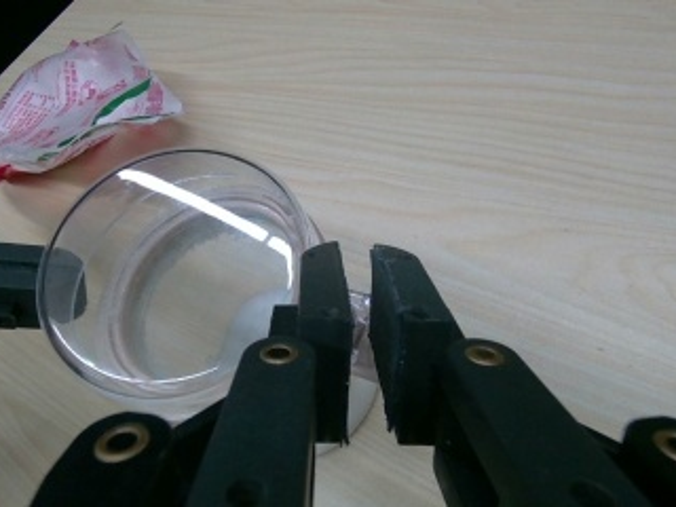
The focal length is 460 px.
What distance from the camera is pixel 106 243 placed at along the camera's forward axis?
0.470 feet

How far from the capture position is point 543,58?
278mm

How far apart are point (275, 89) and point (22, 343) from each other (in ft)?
0.773

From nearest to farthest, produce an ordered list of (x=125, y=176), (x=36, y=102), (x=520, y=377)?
(x=520, y=377) → (x=125, y=176) → (x=36, y=102)

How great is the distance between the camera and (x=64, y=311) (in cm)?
12.6

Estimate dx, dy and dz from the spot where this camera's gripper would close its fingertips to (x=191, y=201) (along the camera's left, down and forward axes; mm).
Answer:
(52, -23, 36)

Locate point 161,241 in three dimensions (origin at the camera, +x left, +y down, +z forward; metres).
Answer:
(0.060, -0.004, 0.153)

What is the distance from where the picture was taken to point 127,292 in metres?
0.149

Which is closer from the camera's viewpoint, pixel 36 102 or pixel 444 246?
pixel 444 246

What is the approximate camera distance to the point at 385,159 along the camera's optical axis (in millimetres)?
269

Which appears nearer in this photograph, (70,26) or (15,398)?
(15,398)

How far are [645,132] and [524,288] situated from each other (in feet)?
0.348

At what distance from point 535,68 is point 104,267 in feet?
0.847

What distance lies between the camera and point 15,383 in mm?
259

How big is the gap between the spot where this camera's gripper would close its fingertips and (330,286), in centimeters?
2.7

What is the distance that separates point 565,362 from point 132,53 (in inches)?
11.97

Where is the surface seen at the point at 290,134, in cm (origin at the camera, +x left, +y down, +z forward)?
(3.1, -7.8, 30.0)

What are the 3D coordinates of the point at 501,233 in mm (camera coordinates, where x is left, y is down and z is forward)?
(-80, -10, 228)

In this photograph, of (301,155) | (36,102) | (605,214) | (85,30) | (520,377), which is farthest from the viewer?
(85,30)

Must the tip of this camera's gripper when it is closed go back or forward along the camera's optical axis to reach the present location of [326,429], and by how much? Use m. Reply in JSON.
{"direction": "back", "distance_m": 0.034}

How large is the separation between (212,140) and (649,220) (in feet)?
0.855

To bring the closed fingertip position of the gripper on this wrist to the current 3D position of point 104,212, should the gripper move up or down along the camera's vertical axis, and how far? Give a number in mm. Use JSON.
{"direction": "up", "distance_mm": 20}

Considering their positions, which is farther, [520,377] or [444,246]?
[444,246]

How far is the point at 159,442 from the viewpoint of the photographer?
0.053 meters

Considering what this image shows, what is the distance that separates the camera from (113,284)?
5.68 inches

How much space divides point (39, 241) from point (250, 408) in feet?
1.074

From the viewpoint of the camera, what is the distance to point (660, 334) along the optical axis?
189mm
